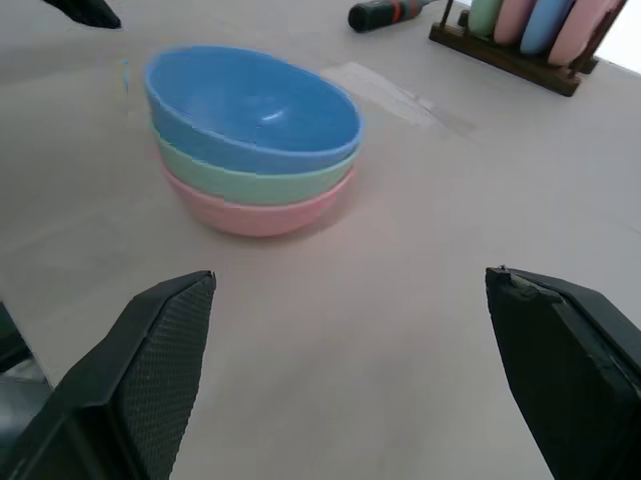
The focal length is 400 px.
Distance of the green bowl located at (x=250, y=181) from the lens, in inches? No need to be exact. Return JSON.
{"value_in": 8}
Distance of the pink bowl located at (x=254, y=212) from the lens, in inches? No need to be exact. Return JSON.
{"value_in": 9}
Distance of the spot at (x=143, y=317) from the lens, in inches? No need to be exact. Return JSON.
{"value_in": 3}
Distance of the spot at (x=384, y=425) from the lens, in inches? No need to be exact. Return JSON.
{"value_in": 7}
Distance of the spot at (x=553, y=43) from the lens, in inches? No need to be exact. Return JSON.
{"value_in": 19}
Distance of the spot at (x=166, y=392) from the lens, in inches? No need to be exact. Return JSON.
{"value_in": 3}
